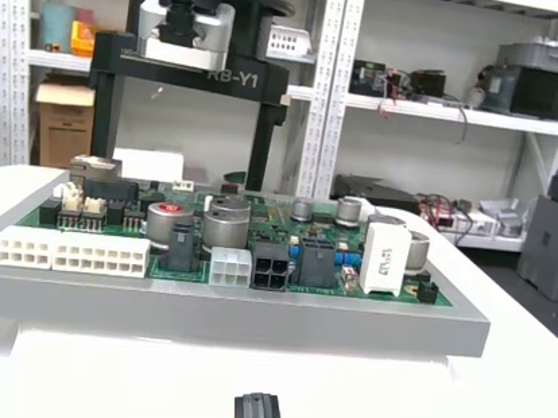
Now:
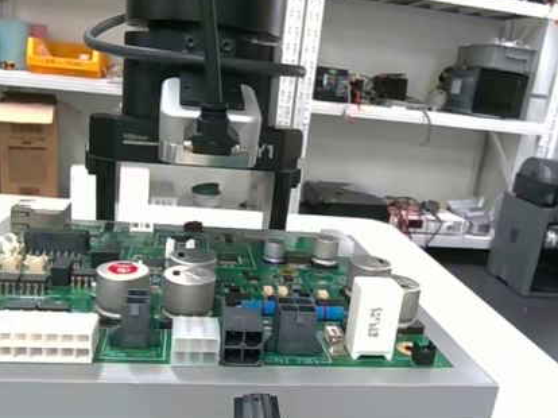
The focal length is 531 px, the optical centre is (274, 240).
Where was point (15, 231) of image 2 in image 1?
[74, 181]
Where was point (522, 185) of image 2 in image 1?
[557, 188]
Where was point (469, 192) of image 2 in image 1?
[503, 193]
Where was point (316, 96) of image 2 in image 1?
[351, 89]
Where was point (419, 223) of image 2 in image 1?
[450, 221]
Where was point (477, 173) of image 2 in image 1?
[512, 175]
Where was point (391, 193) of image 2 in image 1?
[423, 191]
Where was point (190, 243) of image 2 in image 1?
[227, 198]
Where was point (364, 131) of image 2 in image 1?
[399, 126]
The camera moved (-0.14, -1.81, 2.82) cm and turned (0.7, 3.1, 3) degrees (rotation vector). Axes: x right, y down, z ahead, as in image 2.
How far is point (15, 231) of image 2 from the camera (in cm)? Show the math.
In image 1: (74, 181)
Lens distortion: small
With the camera's turn undone = (74, 181) rotated by (-0.7, -3.1, -3) degrees = (38, 198)
Parallax in y = 198 - 231 = -33 px
Pixels from centre = 198 - 240 = -42 px
Depth = (focal length * move down - pixels from centre * move ahead) / parallax = (531 * (-1.81) - (-42) * 2.82) / (-33) = (-961.11 - (-118.44)) / (-33) = -842.67 / (-33) = 25.5 cm
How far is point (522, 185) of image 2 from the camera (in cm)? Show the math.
In image 1: (557, 188)
Lens distortion: small
With the camera's turn undone = (557, 188) rotated by (-0.7, -3.1, -3) degrees = (518, 182)
Parallax in x = 518 - 522 = -4 px, too small to triangulate
Depth: about 257.3 cm
